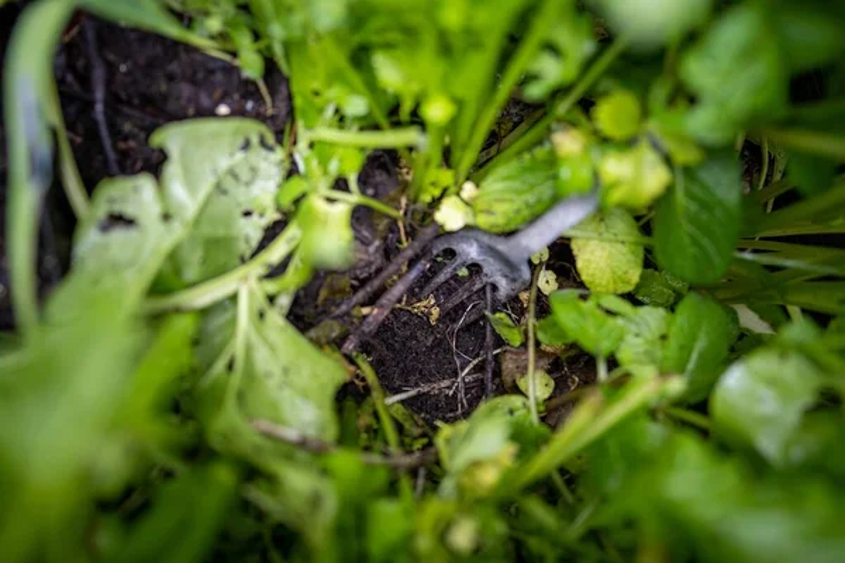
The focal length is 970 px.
The green leaf at (218, 190) width? Round it. Say it as you would aloud.
seven centimetres
the broad green leaf at (275, 397) how wide
Round it. Say it as you would aloud.
seven centimetres
What's the depth to the twig at (330, 448)? Round it. Say it as you would aloud.
forty-one centimetres
How long is it, the twig at (330, 448)? Round it. Say it as you would aloud.
eight centimetres
What's the straight distance from the plant stem at (533, 344) over to the broad green leaf at (275, 397)? Round it. Say it as you would aloud.
sixteen centimetres
